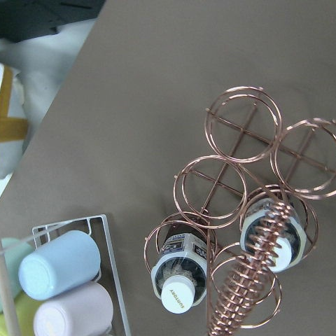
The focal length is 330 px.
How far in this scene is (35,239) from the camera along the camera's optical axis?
53.8 cm

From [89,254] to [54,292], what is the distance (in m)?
0.07

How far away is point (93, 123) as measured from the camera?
0.50 m

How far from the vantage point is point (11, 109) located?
2.279ft

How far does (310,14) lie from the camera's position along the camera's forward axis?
42.7 centimetres

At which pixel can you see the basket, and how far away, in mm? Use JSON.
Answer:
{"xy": [247, 280], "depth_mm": 299}

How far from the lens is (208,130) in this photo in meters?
0.47

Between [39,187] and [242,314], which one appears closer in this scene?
[242,314]

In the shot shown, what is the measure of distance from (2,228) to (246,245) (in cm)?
42.8

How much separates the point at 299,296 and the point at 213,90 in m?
0.33

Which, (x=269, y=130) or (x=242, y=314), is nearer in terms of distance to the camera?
(x=242, y=314)

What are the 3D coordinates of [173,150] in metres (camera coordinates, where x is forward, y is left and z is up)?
(0.484, -0.008, 0.025)

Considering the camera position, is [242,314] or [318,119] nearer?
[242,314]

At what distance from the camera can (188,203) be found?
488 mm

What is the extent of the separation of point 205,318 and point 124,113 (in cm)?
34.2

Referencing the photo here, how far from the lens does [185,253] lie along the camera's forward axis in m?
0.33

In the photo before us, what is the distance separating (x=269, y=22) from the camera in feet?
1.43

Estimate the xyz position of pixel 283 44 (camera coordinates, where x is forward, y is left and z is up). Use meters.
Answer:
(0.438, -0.155, 0.166)
